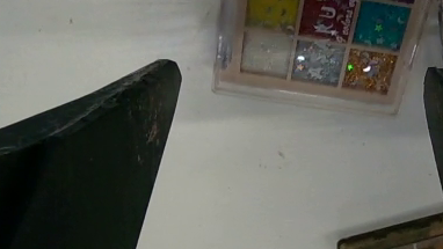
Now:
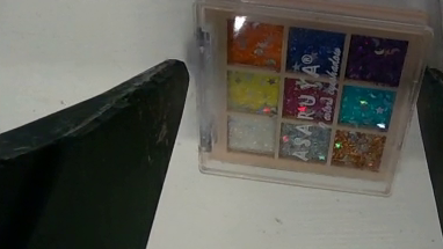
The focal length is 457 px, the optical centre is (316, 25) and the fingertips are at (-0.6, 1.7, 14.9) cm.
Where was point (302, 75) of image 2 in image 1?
out of view
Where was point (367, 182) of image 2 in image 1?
[375, 105]
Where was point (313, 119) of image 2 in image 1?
[330, 35]
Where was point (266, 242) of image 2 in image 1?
[267, 174]
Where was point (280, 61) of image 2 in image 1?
out of view
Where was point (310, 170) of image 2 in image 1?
[320, 93]
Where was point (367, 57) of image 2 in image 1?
out of view
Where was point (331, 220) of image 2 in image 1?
[335, 149]
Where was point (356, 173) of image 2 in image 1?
[365, 96]
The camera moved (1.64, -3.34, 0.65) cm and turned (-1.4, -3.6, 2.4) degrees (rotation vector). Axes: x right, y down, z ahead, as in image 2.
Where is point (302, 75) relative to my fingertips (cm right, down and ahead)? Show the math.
Match in image 1: out of view, so can't triangulate
Estimated depth ~ 15.1 cm
Right of the camera = (x - centre x) * depth / focal length = (302 - 316) * 15.1 / 457 = -0.5 cm
Down from the camera = (y - centre y) * depth / focal length = (75 - 25) * 15.1 / 457 = 1.7 cm
Offset = (right, down, depth) - fingertips = (-0.5, 1.7, 15.1) - (-0.6, 1.7, 14.9) = (0.1, 0.0, 0.2) cm
Would the fingertips close on that exact spot? yes
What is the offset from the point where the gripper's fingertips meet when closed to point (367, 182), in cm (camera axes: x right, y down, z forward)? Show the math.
Match in image 1: (375, 105)
Lens distortion: small
With the camera's turn undone = (375, 105) rotated by (1.4, 3.6, -2.4) degrees = (407, 91)
Shift in y = 91 - 182 = -91 px
Pixels from centre = 91 - 25 = 66 px
Depth = (focal length * move down - pixels from centre * move ahead) / shift = (457 * (-3.34) - 66 * 0.65) / (-91) = (-1526.38 - 42.9) / (-91) = -1569.28 / (-91) = 17.2 cm
Right of the camera = (x - centre x) * depth / focal length = (367 - 316) * 17.2 / 457 = 1.9 cm
Down from the camera = (y - centre y) * depth / focal length = (182 - 25) * 17.2 / 457 = 5.9 cm
Offset = (right, down, depth) - fingertips = (1.9, 5.9, 17.2) - (-0.6, 1.7, 14.9) = (2.5, 4.2, 2.3) cm
Would the fingertips close on that exact spot? no
